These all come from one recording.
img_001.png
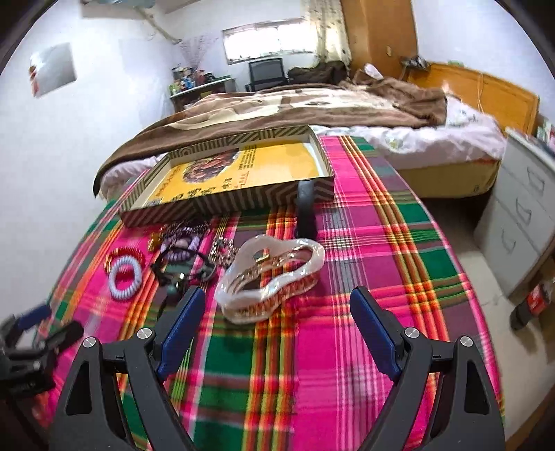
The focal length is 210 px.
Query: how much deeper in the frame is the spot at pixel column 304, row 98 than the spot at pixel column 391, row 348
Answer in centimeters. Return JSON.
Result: {"result_cm": 105.4}
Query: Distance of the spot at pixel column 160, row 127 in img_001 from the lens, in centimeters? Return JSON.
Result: {"result_cm": 78.4}
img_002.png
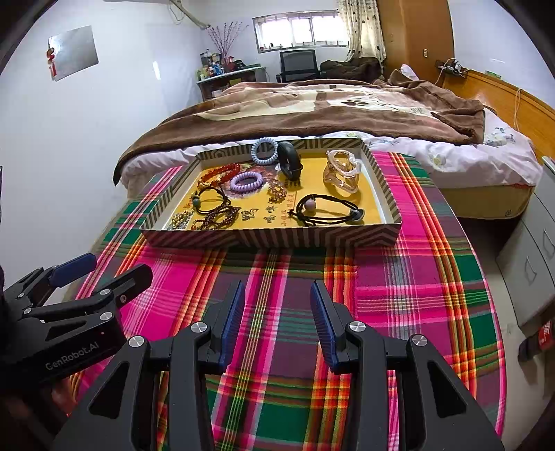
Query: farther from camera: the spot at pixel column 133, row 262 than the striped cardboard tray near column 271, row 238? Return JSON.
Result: {"result": true}
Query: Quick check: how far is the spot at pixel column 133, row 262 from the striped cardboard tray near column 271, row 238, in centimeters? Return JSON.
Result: {"result_cm": 20.6}
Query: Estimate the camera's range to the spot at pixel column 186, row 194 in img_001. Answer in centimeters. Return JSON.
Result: {"result_cm": 32.1}
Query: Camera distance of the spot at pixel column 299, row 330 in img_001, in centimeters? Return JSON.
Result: {"result_cm": 14.9}
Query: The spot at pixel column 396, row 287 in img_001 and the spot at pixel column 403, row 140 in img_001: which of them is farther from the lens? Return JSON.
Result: {"result": "spot at pixel column 403, row 140 in img_001"}
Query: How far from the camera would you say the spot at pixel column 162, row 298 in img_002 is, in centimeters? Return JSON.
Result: {"result_cm": 21.0}
